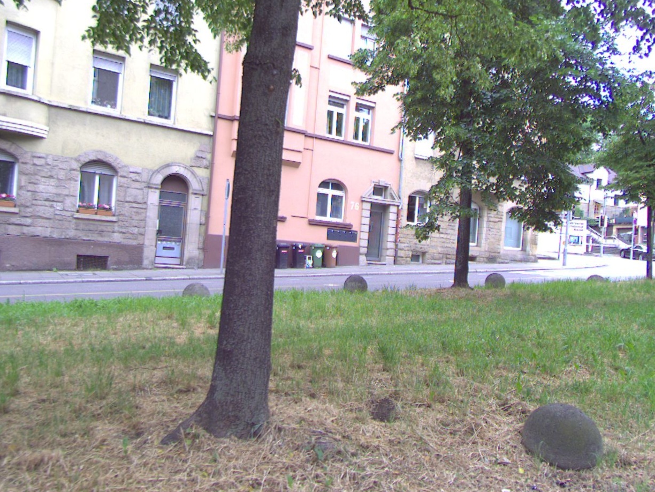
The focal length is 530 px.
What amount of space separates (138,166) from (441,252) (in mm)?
14408

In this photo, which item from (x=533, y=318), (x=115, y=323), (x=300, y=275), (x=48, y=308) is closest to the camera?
(x=115, y=323)

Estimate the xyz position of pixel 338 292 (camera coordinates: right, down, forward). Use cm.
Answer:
(18, 80, 948)

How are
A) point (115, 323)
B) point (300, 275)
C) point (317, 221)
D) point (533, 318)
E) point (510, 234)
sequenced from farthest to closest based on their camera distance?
point (510, 234) → point (317, 221) → point (300, 275) → point (533, 318) → point (115, 323)

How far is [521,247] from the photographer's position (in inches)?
1130

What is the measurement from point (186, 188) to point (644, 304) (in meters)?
14.1

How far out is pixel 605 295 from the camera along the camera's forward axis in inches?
423

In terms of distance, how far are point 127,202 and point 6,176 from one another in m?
3.61

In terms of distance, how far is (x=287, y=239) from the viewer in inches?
799

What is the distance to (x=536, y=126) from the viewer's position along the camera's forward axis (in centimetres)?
906

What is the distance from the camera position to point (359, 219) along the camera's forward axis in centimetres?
2253

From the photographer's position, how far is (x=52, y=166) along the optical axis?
15750 mm

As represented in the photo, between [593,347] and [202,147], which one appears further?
[202,147]

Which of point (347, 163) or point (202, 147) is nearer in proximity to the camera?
point (202, 147)

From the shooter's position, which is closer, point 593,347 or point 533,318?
point 593,347

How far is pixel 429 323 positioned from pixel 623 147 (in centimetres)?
1292

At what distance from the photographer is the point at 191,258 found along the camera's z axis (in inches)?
724

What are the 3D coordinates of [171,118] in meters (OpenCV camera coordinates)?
(-5.42, -4.22, 17.89)

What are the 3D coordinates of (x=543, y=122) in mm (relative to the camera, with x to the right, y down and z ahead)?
(3904, -2160, 9849)

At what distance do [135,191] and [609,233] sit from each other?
176ft

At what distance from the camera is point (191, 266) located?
57.4 ft

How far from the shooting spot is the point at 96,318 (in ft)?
20.5

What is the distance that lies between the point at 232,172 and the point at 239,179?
6 cm
